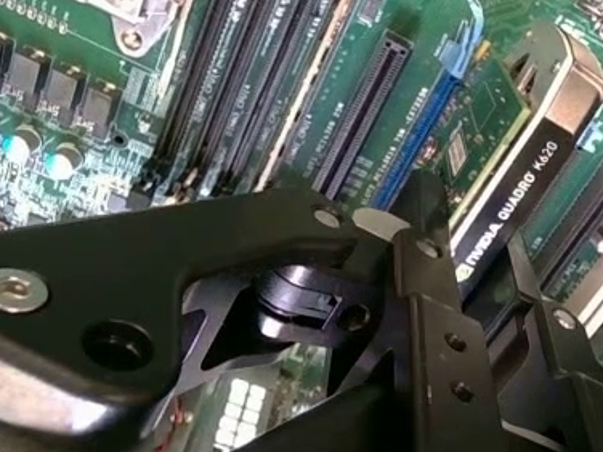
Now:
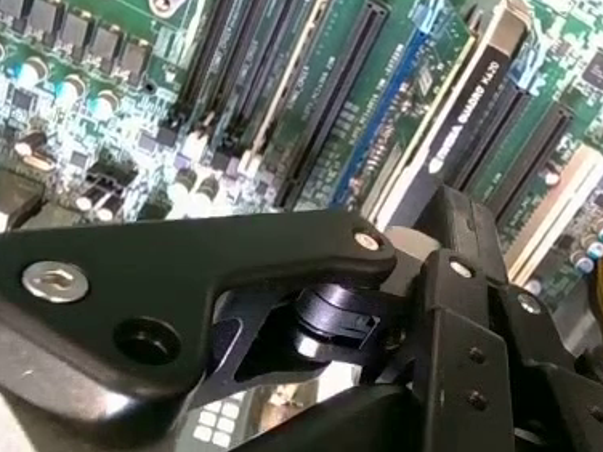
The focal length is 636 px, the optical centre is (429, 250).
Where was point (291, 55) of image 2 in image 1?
[291, 102]
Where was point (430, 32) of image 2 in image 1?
[463, 79]
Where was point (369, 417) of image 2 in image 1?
on the gripper
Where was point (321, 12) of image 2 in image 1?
[328, 50]
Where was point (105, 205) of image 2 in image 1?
hidden
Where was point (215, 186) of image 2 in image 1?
hidden
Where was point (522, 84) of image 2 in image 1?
hidden
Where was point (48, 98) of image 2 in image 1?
out of view
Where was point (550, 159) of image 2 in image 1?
out of view
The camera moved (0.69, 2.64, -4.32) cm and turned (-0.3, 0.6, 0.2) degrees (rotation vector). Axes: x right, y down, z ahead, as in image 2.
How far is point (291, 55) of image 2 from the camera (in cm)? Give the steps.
In image 1: (291, 102)
Lens distortion: small
With the camera's turn undone = (291, 102) rotated by (0.3, -0.6, -0.2) degrees = (283, 99)
Shift in y = 99 - 55 = 44 px
Pixels from centre = 99 - 250 = -151 px
Depth = (focal length * move down - pixels from centre * move ahead) / shift = (636 * 2.64 - (-151) * (-4.32)) / 44 = (1679.04 - 652.32) / 44 = 1026.72 / 44 = 23.3 cm
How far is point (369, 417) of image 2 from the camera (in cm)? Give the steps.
In image 1: it moves with the camera, so can't triangulate
Depth by eye ≈ 8.1 cm
